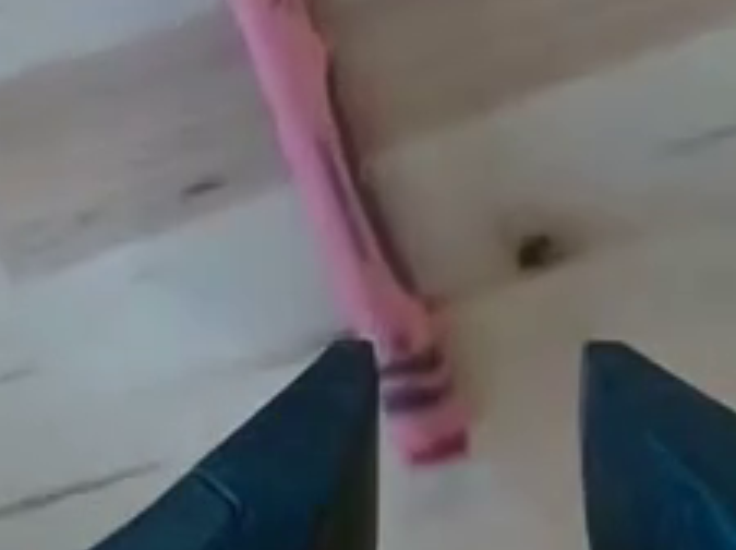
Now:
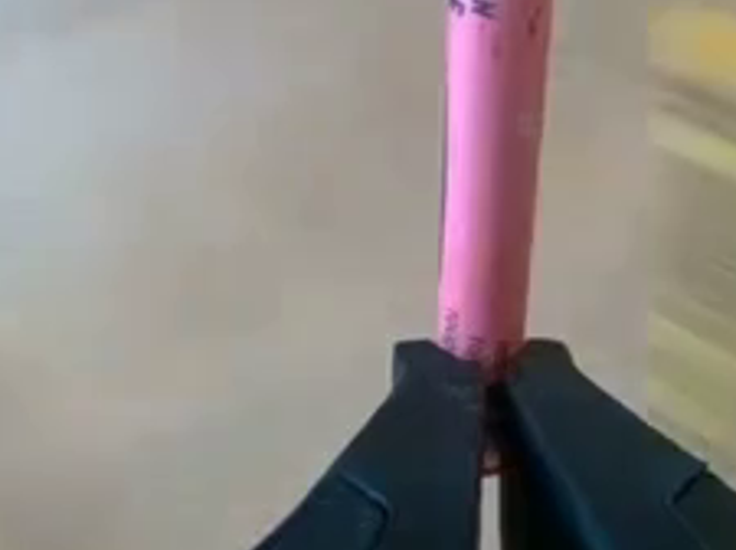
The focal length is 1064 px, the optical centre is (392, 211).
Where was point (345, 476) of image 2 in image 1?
on the gripper
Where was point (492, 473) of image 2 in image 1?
on the gripper
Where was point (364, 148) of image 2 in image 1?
out of view
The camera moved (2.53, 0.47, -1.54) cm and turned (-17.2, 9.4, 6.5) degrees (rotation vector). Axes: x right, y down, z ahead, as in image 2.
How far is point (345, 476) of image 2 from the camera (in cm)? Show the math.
Match in image 1: it moves with the camera, so can't triangulate
Depth ≈ 7.3 cm
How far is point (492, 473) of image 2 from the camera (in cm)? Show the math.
Match in image 1: it moves with the camera, so can't triangulate
Depth ≈ 9.1 cm
